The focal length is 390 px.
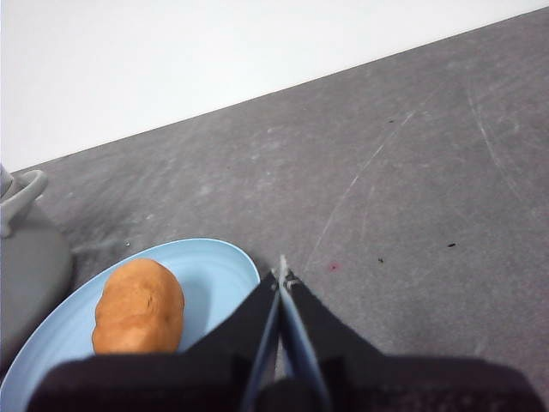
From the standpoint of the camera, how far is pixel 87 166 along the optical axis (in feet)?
2.42

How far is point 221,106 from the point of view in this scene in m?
0.79

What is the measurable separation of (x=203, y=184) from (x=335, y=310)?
295 millimetres

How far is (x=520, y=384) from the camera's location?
0.176 feet

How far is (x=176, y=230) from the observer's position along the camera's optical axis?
0.44 m

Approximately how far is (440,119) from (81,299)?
1.375 feet

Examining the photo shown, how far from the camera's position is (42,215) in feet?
1.19

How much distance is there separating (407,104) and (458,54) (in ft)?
0.56

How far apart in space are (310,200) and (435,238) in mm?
136

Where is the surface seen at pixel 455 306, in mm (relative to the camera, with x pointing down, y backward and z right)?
(65, -247, 110)

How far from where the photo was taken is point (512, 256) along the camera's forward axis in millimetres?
264

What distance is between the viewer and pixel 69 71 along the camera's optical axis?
29.93 inches

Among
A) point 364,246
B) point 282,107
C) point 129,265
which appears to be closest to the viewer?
point 129,265

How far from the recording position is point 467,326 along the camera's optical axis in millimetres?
233

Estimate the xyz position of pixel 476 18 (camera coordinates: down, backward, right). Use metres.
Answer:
(-0.322, -0.670, 0.336)

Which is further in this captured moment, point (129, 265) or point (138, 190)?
point (138, 190)

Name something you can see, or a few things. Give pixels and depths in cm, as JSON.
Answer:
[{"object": "table", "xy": [412, 197], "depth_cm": 34.9}, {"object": "plate", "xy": [215, 275], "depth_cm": 33.7}, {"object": "potato", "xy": [139, 307], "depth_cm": 25.7}]

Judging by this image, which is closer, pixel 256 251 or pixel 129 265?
pixel 129 265
